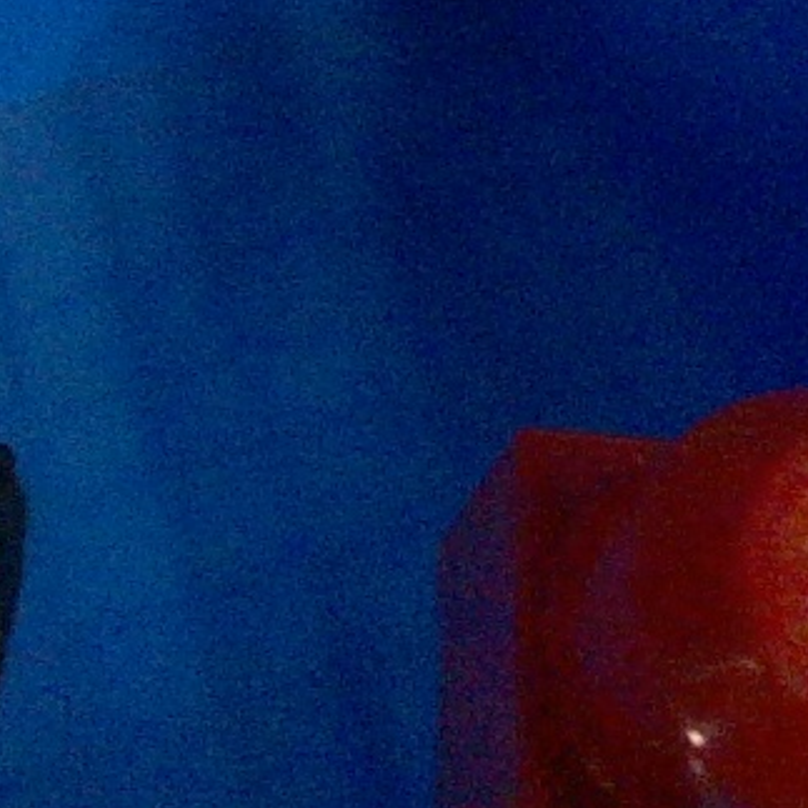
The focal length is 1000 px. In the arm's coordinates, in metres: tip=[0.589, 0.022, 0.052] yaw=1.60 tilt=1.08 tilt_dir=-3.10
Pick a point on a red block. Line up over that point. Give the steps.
Red block: at (776, 639)
Spot straight below the gripper: (349, 700)
Error right in the image ≈ 0.025 m
Error up in the image ≈ -0.021 m (measured in the arm's xy plane; from this camera angle, the point appears above the landing spot)
Image right, in the arm's axes = (cos(yaw), sin(yaw)) = (cos(1.60), sin(1.60)) = (-0.029, 1.000)
Image up, in the arm's axes = (-sin(yaw), cos(yaw)) = (-1.000, -0.029)
Move = error right × image right + error up × image up = 0.025 × (-0.029, 1.000) + (-0.021) × (-1.000, -0.029) = (0.020, 0.026) m
Target = tip + move = (0.589, 0.022) + (0.020, 0.026) = (0.609, 0.048) m
Length of the move = √(0.020² + 0.026²) = 0.033 m
Already lined up (within 0.02 m)? 0.033 ≥ 0.02, so no
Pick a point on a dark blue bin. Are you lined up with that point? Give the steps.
Dark blue bin: at (228, 11)
Spot straight below the gripper: (349, 700)
Error right in the image ≈ -0.039 m
Error up in the image ≈ 0.223 m
Image right, in the arm's axes = (cos(yaw), sin(yaw)) = (cos(1.60), sin(1.60)) = (-0.029, 1.000)
Image up, in the arm's axes = (-sin(yaw), cos(yaw)) = (-1.000, -0.029)
Move = error right × image right + error up × image up = -0.039 × (-0.029, 1.000) + 0.223 × (-1.000, -0.029) = (-0.222, -0.045) m
Target = tip + move = (0.589, 0.022) + (-0.222, -0.045) = (0.367, -0.023) m
Length of the move = √((-0.222)² + (-0.045)²) = 0.227 m
Lined up (within 0.02 m)? 0.227 ≥ 0.02, so no
